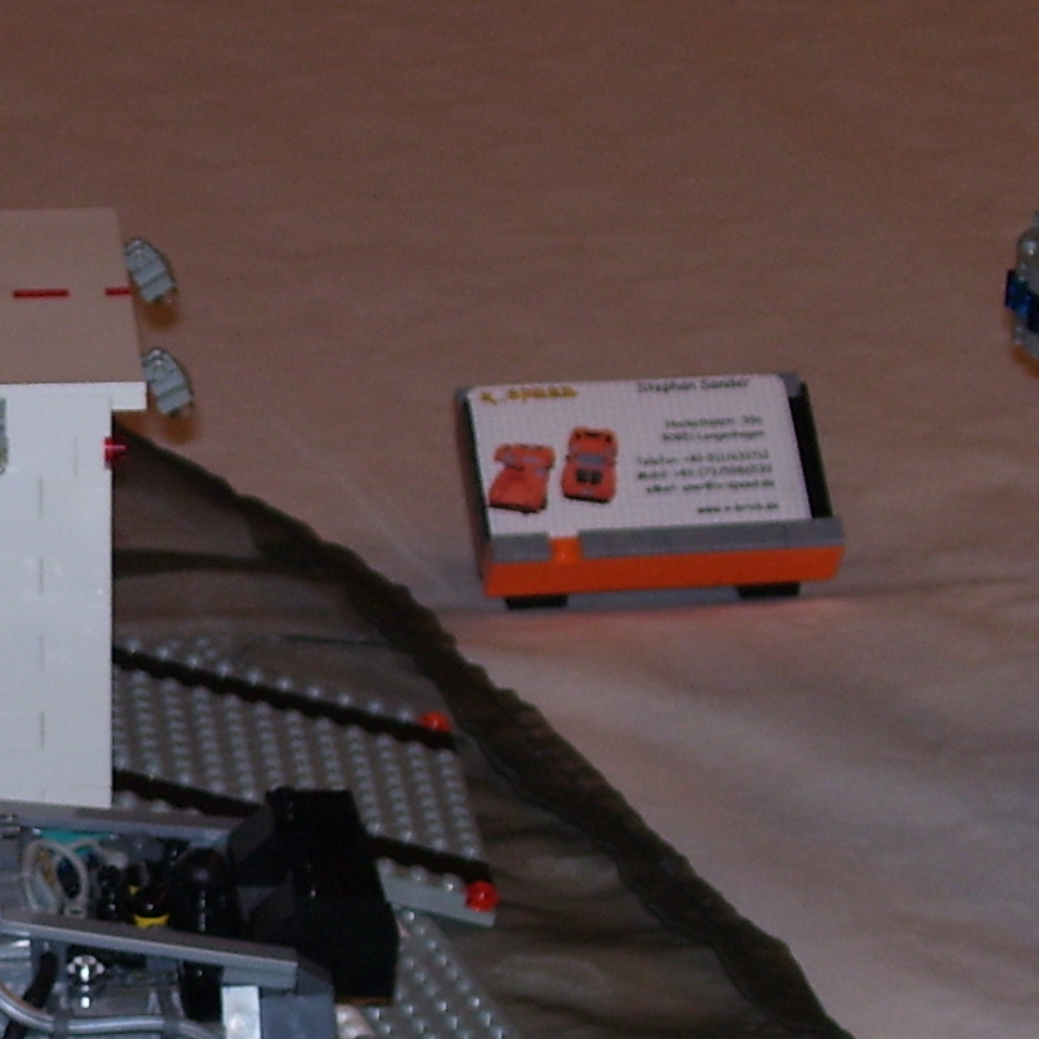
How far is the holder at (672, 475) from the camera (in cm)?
161.3
